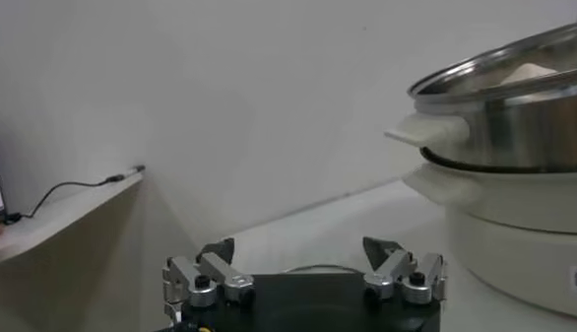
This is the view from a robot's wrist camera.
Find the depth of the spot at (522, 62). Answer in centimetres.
The camera is 42.7 centimetres from the spot at (522, 62).

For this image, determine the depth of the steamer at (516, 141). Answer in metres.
Approximately 0.243 metres.

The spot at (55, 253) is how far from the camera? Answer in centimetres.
That's 77.7 centimetres.

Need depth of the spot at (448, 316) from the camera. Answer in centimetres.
I'd estimate 33.4 centimetres.

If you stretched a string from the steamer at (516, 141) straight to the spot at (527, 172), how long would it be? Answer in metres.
roughly 0.025 metres

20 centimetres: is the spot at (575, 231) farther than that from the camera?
Yep

